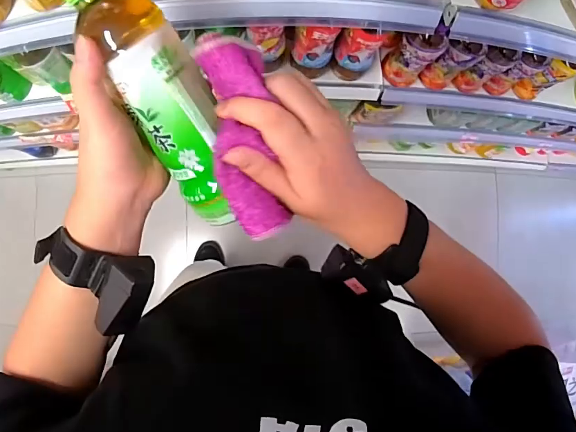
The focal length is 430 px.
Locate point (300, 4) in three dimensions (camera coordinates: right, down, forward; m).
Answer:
(0.023, -0.238, 0.439)

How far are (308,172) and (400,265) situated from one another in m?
0.12

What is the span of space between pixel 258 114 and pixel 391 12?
31.6 cm

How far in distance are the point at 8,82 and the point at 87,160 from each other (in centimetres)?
47.7

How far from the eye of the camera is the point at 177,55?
0.839 feet

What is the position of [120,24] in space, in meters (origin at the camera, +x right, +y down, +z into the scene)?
(-0.101, -0.124, 0.235)

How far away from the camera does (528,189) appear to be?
4.624ft

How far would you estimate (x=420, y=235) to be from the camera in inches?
13.36

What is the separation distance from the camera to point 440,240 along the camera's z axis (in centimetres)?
35.6

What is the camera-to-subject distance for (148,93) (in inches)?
9.94

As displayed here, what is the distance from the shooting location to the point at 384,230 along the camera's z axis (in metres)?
0.33

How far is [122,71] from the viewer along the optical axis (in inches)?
9.48

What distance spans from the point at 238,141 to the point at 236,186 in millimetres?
34

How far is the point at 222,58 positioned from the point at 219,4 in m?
0.22

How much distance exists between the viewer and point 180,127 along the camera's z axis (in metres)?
0.27

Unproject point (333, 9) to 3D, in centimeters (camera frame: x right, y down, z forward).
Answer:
(6.3, -23.9, 45.6)

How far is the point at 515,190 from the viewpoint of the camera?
142.8cm
